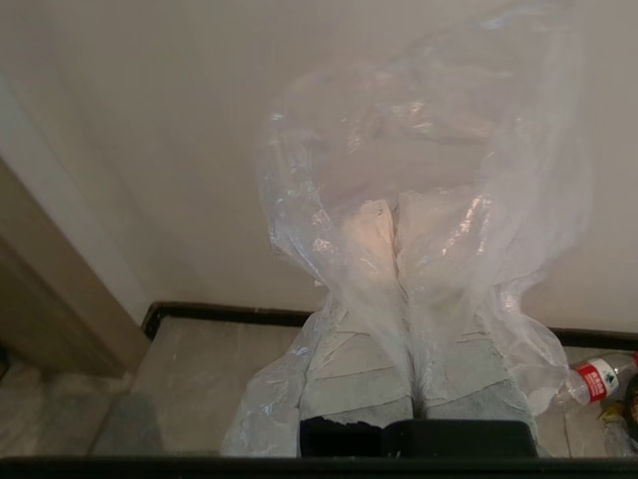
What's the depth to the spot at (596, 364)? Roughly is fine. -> 70 cm
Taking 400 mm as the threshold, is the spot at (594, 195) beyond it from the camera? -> yes
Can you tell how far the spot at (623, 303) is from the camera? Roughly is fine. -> 70 cm
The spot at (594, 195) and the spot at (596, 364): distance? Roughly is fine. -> 33 cm
